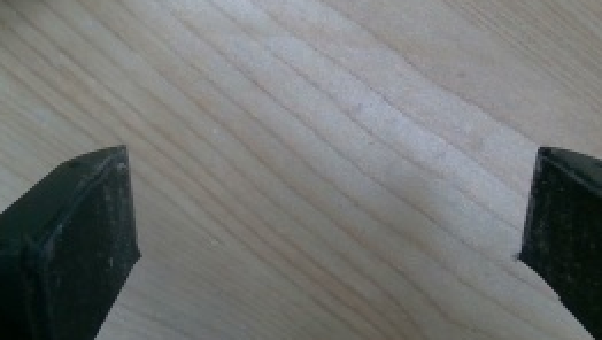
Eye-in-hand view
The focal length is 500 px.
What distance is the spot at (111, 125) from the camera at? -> 13.0 centimetres.
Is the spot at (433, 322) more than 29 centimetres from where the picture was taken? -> Nope.
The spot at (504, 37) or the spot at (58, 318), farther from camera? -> The spot at (504, 37).
